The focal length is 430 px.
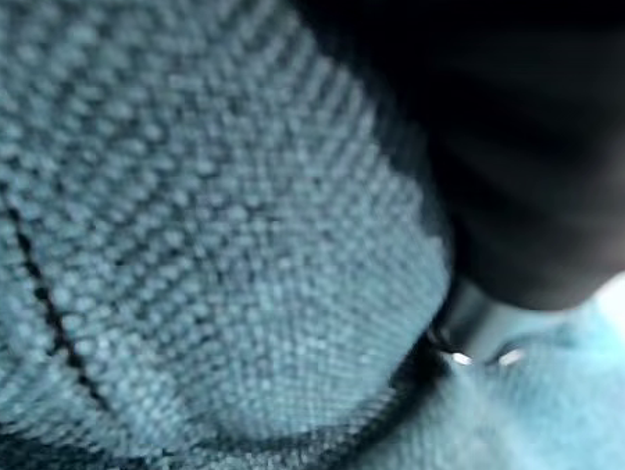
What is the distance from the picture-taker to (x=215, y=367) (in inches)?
2.67

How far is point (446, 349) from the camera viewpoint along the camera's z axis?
8.6cm

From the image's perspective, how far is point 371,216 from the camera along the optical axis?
0.066 meters

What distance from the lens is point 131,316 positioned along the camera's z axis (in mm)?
66

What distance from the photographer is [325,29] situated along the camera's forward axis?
57 mm

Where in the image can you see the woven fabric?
[197, 328]

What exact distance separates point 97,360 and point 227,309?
0.061 ft

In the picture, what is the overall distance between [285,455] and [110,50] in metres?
0.063

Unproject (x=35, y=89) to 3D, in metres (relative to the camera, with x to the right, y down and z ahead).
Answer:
(-0.030, -0.016, 0.054)

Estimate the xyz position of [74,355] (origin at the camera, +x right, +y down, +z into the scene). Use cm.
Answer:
(-3.3, 1.7, 6.5)

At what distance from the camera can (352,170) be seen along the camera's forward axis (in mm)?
64

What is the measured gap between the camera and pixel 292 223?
0.064 m

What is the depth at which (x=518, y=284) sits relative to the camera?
68mm
